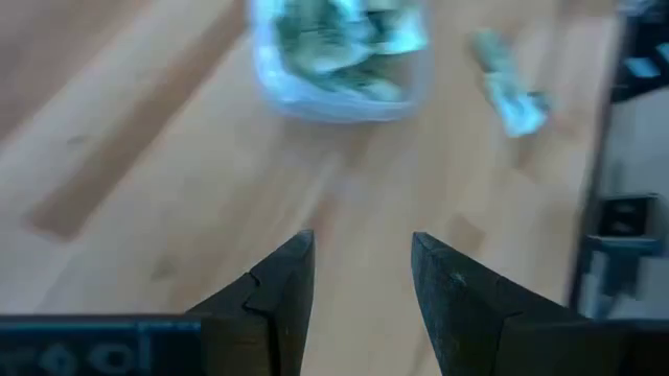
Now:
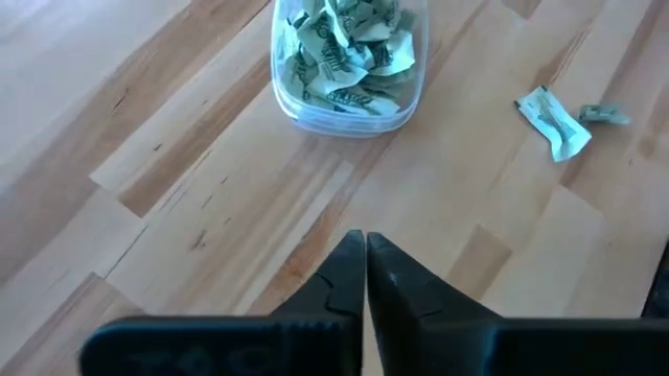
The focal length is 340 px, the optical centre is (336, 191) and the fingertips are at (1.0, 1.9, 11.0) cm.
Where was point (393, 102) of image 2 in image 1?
[389, 85]
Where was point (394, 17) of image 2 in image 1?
out of view
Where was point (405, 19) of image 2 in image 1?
out of view
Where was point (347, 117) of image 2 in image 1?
[344, 102]
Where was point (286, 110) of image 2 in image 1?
[272, 91]
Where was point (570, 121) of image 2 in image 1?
[525, 101]
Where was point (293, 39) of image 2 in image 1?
[282, 0]
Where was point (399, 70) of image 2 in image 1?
[404, 50]
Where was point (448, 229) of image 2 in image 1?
[434, 218]
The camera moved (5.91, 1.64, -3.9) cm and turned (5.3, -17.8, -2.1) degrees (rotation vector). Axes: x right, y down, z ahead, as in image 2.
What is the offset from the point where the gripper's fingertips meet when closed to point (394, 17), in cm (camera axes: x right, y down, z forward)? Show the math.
Match in image 1: out of view, so can't triangulate
Depth by eye ≈ 21.6 cm
Right of the camera = (x − centre x) × depth / focal length = (394 − 336) × 21.6 / 340 = 3.7 cm
Down from the camera = (y − centre y) × depth / focal length = (17 − 191) × 21.6 / 340 = -11.1 cm
From the fingertips = (right, down, depth) − fingertips = (3.7, -11.1, 21.6) − (1.0, 1.9, 11.0) = (2.7, -13.0, 10.6) cm
If I closed now, would that point be between the fingertips? no
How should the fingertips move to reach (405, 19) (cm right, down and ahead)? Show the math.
Match in image 1: out of view, so can't triangulate
Depth by eye ≈ 23.0 cm
Right of the camera ≈ 4.7 cm
Down from the camera ≈ -11.8 cm
From the fingertips = (right, down, depth) − fingertips = (4.7, -11.8, 23.0) − (1.0, 1.9, 11.0) = (3.7, -13.7, 12.0) cm
If I closed now, would that point be between the fingertips? no
